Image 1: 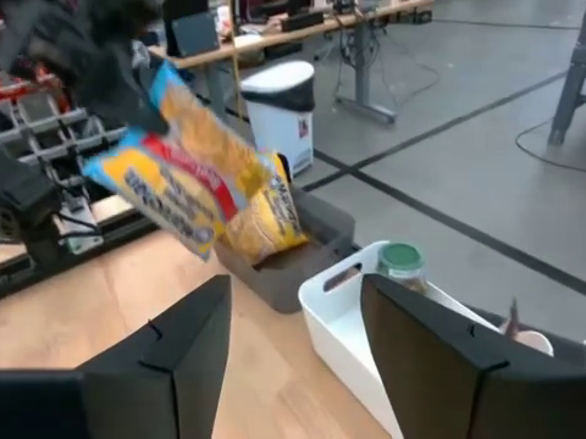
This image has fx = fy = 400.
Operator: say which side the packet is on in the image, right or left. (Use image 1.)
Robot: left
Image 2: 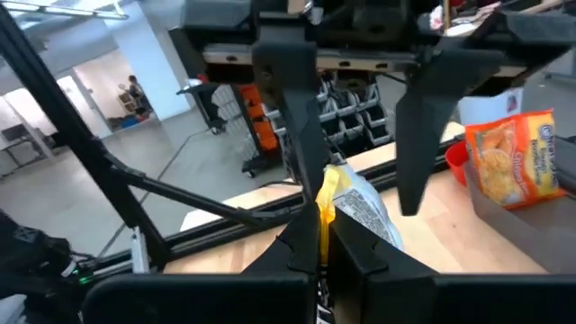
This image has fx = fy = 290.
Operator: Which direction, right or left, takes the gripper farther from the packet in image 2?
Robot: left
